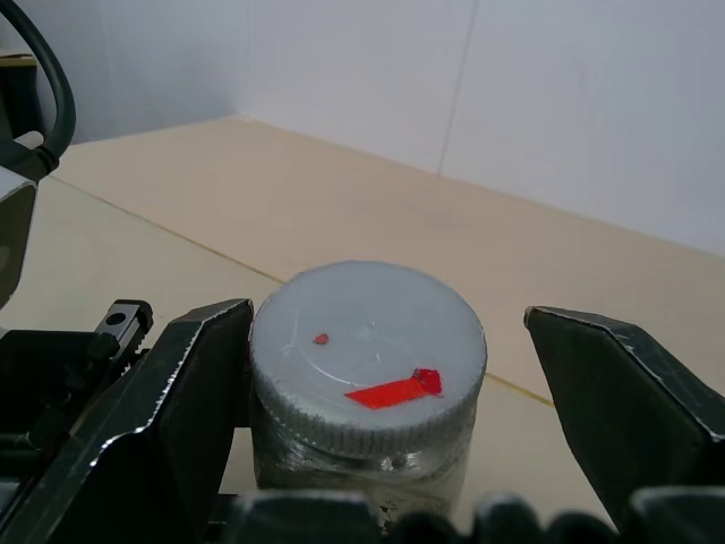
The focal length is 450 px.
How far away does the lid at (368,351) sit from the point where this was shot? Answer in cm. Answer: I'd estimate 7.9 cm.
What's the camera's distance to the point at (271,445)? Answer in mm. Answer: I'd estimate 77 mm.
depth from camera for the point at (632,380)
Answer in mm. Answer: 67 mm.
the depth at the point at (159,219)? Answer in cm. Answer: It's 44.1 cm away.
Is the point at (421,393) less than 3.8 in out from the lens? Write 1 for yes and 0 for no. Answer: 1
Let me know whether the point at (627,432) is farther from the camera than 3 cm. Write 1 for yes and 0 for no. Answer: 1
